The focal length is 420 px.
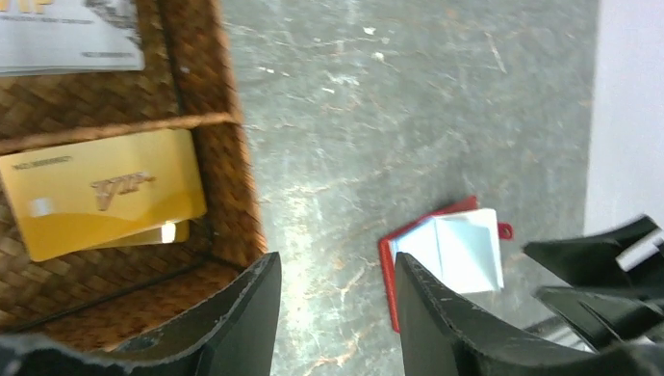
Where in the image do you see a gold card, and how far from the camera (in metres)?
[101, 204], 0.226 metres

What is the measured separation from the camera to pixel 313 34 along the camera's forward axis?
34.9cm

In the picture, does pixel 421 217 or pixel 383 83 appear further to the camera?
pixel 421 217

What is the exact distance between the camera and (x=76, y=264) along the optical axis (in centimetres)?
24.2

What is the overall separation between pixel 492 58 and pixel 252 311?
0.53 m

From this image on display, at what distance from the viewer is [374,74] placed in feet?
1.30

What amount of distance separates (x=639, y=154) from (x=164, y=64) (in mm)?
814

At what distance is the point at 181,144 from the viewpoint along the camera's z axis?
0.837ft

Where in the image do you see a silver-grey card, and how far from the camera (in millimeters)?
(34, 21), 208 millimeters

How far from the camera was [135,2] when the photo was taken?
0.26 metres

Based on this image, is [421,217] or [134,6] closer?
[134,6]

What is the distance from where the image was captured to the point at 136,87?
0.26m

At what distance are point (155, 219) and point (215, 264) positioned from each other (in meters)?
0.05

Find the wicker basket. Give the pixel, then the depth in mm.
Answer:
(216, 166), 256 mm

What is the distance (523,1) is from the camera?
578mm

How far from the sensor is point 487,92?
1.732ft

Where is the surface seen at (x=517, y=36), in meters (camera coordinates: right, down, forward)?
(0.254, -0.208, 0.571)

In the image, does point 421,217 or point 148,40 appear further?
point 421,217

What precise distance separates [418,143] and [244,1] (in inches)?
8.73

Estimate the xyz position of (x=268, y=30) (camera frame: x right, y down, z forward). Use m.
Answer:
(-0.047, -0.119, 0.321)
